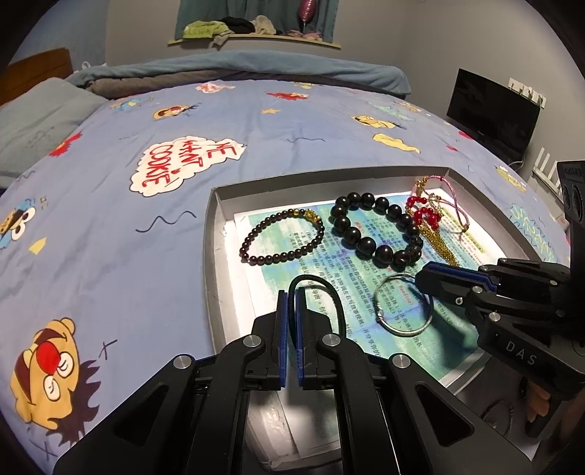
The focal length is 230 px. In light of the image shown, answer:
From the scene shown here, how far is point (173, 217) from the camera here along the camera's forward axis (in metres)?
0.180

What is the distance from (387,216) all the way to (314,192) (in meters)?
0.075

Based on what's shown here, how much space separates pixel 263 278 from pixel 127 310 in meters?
0.099

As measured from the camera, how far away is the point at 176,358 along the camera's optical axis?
6.4 centimetres

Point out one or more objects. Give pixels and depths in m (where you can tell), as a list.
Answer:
- large black bead bracelet (376,230)
- small dark bead bracelet (281,238)
- blue cartoon-print quilt (109,219): 0.169 m
- silver bangle (402,311)
- dark monitor (493,109)
- grey shallow box (216,234): 0.154 m

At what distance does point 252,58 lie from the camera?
757 mm

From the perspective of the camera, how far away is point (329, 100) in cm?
58.3

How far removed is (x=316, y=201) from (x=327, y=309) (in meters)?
0.107

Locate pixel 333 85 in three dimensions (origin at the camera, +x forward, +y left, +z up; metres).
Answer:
(0.883, -0.198, 0.753)

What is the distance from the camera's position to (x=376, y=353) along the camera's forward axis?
0.375 ft

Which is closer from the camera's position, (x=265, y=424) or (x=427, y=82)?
(x=265, y=424)

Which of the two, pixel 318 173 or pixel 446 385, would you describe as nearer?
pixel 446 385

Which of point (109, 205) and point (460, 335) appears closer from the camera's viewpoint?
point (460, 335)

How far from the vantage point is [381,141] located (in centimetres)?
35.7

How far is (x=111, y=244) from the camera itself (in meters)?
0.150

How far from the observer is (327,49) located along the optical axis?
5.155 feet

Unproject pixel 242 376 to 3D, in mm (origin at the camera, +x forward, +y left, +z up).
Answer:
(61, 16, -43)

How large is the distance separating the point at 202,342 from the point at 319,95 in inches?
29.78
